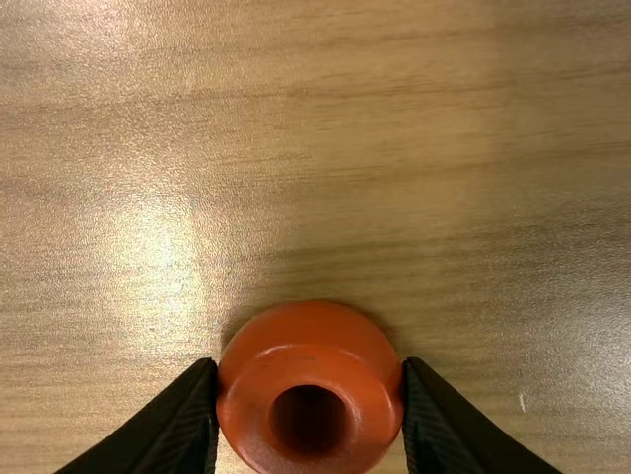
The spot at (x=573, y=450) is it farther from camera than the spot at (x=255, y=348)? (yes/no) Yes.
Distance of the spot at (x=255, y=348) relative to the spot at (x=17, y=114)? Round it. About 8 cm.
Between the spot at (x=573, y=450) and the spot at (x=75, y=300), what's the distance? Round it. About 14 cm.
